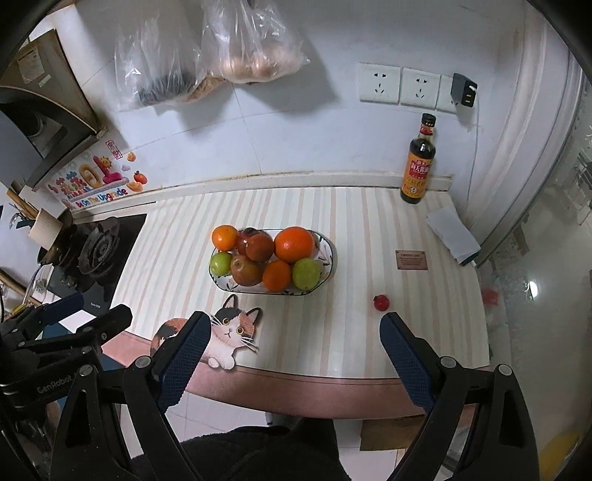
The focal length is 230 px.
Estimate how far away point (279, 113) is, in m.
0.452
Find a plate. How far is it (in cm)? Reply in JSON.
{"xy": [323, 249], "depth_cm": 49.3}
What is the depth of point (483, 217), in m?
0.437
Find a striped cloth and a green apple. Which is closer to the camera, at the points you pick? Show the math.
Striped cloth: at (321, 333), depth ≈ 41.9 cm
Green apple: at (221, 261), depth ≈ 47.2 cm
Compare the depths: 41.9 < 47.2
Closer to the camera: striped cloth
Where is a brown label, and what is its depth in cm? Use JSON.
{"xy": [407, 259], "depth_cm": 47.0}
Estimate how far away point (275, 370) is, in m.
0.393
